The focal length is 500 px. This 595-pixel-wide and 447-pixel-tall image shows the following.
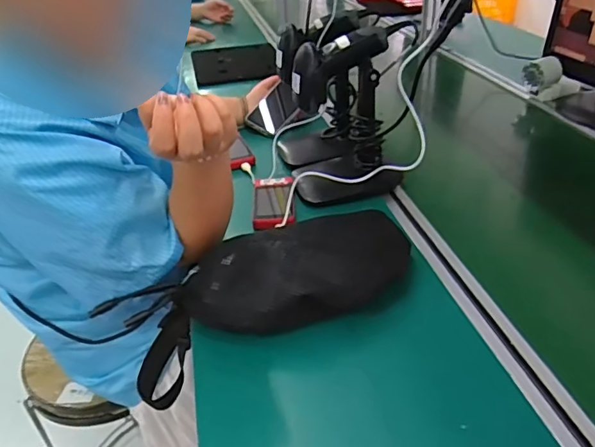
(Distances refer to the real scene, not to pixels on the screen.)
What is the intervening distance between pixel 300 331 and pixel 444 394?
15.8cm

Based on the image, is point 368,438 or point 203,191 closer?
point 368,438

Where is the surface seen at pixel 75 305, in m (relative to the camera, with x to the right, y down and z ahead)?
(-0.294, 0.109, 0.676)

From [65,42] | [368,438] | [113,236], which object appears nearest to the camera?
[368,438]

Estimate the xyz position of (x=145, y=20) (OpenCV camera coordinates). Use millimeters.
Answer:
(-185, -248, 619)

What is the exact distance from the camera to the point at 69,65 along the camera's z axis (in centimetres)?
61.1

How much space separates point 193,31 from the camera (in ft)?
5.41

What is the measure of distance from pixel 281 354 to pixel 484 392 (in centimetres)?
20.2

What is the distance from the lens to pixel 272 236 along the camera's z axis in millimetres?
547

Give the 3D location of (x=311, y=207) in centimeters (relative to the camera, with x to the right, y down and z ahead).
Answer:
(2.2, -2.5, 76.7)

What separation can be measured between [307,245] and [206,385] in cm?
17.5

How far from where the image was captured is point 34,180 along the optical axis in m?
0.49

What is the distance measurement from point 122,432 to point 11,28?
1100 millimetres

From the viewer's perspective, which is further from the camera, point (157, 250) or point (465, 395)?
point (157, 250)

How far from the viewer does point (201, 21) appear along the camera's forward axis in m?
1.92

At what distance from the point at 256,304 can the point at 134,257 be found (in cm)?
14.6

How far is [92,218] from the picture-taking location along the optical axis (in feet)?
1.71

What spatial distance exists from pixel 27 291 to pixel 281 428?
405mm

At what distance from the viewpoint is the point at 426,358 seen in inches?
20.05

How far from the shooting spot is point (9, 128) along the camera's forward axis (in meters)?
0.48

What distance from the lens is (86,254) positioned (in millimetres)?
543

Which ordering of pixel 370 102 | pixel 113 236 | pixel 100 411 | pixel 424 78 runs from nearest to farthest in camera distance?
pixel 113 236 → pixel 370 102 → pixel 100 411 → pixel 424 78

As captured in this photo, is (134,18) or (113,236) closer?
(113,236)
